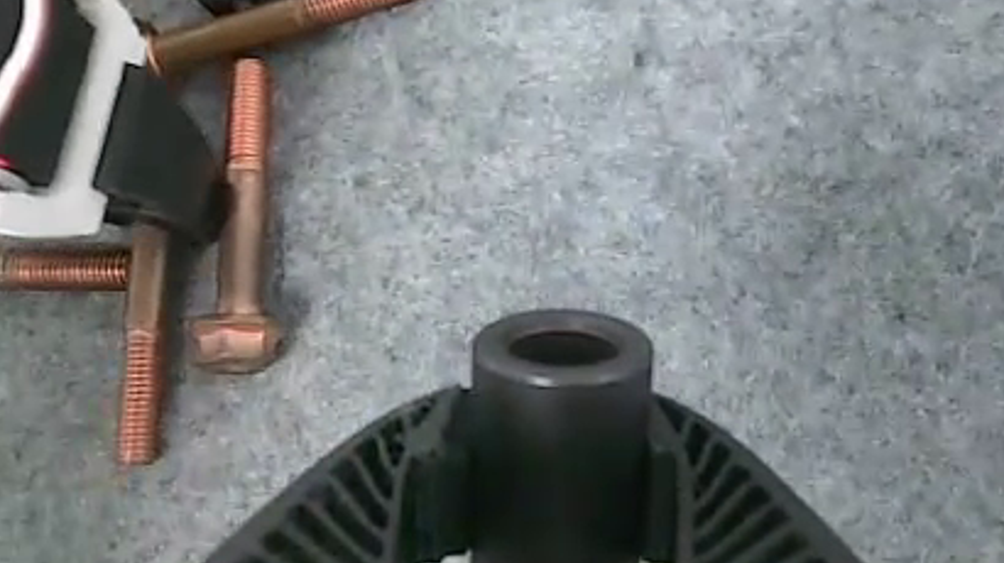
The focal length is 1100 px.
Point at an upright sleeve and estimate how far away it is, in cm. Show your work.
Location: (554, 500)
Endpoints: (472, 494), (651, 499)
Size in pixels = √((651 - 472)² + (499 - 494)²) = 179 px
Physical size ≈ 1.9 cm
Depth = focal length · physical size / size in pixels = 1100 · 1.9 / 179 = 11.7 cm
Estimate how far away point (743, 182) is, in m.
0.246
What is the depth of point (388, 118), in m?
0.263
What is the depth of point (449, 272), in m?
0.251
